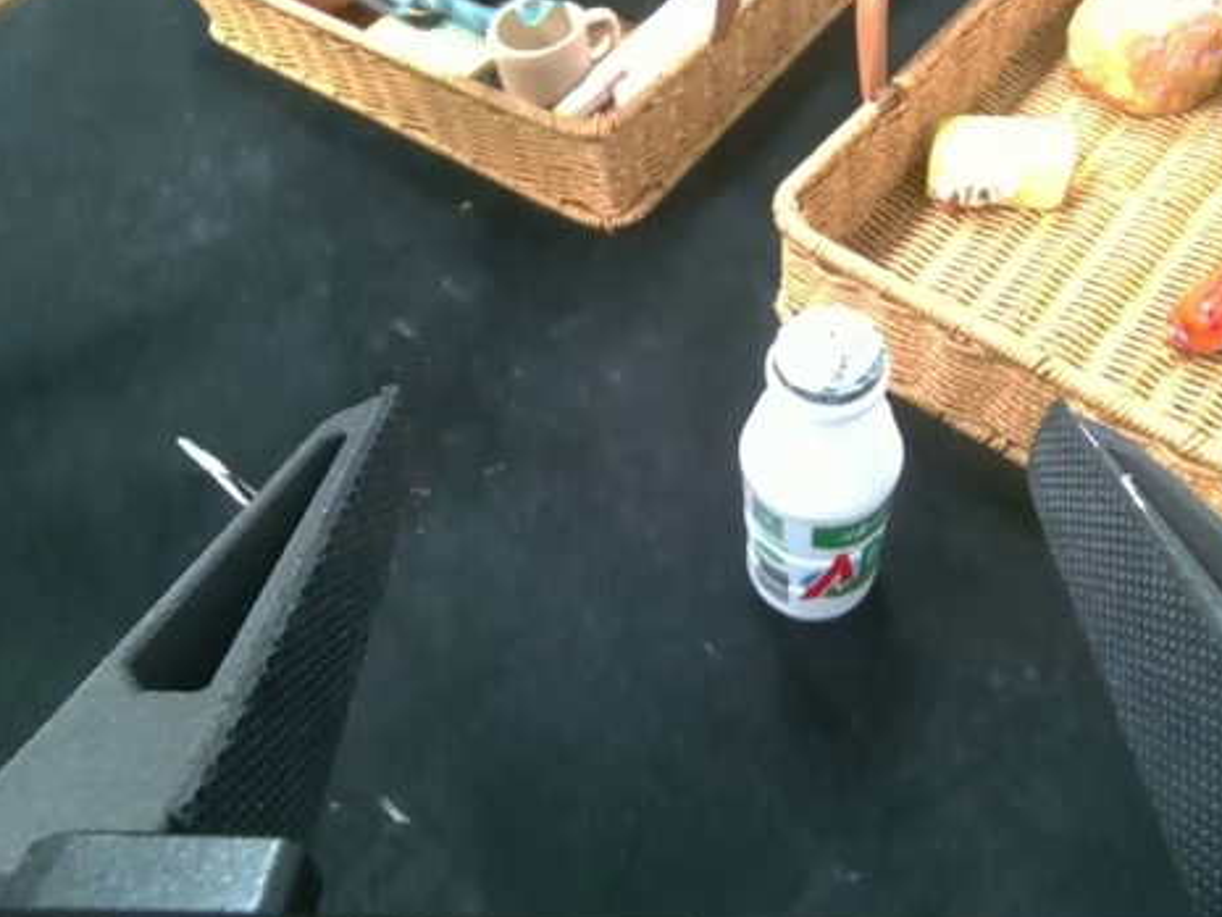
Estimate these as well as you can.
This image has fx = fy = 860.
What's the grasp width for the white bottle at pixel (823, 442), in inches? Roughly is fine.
Somewhere near 2 in.
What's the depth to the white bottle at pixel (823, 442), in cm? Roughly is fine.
I'd say 24 cm.
